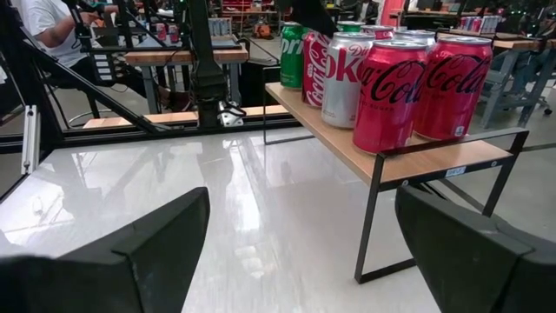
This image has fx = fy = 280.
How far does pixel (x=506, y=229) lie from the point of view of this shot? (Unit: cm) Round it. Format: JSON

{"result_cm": 7}

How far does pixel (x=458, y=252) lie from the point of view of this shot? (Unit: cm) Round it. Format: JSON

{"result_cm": 8}

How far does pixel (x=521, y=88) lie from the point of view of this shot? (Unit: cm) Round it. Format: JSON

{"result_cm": 293}

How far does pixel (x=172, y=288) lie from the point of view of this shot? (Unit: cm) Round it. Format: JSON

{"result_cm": 8}

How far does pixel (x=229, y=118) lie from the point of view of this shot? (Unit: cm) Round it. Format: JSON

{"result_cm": 77}

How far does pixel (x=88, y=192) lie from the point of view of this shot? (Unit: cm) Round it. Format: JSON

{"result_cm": 52}

